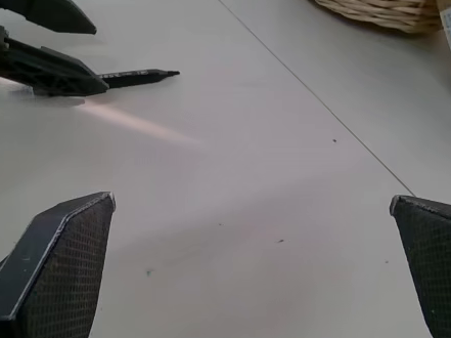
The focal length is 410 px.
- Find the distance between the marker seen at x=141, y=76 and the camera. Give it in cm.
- 32.8 centimeters
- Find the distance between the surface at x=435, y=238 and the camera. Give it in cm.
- 8.6 centimeters
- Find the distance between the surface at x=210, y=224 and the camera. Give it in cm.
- 25.1 centimeters
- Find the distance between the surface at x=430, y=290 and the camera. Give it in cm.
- 8.7 centimeters
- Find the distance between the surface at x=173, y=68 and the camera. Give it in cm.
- 35.3 centimeters
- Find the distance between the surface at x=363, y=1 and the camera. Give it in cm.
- 43.0 centimeters
